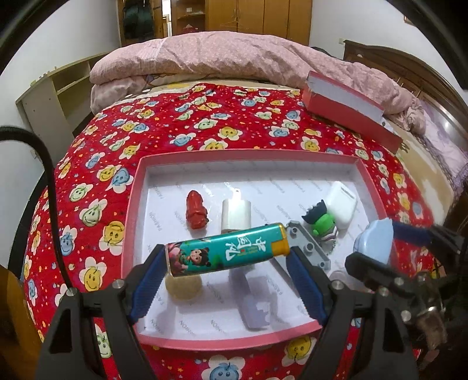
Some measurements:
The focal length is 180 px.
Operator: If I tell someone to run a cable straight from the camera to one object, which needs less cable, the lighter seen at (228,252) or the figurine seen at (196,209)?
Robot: the lighter
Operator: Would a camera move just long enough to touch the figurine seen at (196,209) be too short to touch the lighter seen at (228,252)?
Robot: no
